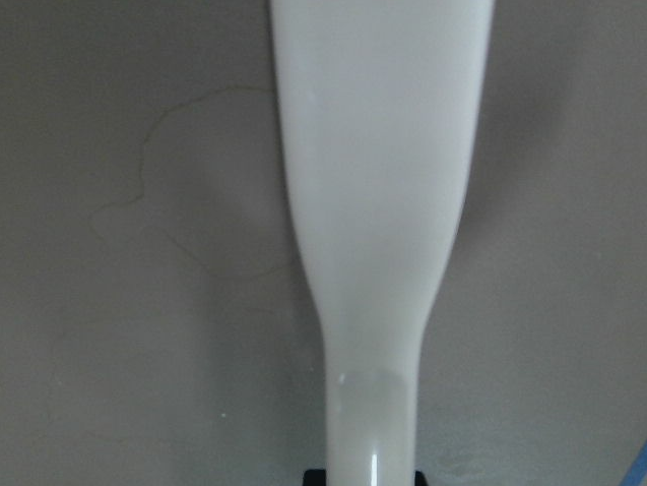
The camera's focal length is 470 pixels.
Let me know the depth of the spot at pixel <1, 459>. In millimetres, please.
228 mm
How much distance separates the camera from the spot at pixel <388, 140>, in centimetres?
14.0 cm
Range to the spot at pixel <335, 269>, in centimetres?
15.6 cm
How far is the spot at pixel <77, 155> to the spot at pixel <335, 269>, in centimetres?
9.2 cm
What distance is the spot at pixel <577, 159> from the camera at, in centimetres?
15.6 cm
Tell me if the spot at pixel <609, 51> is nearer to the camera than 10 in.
yes
